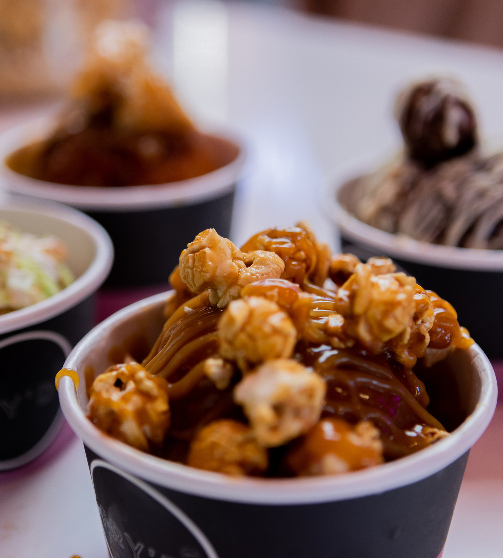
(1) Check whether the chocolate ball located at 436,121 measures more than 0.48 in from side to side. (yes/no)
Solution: yes
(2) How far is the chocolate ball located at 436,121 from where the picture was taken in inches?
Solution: 13.5 in
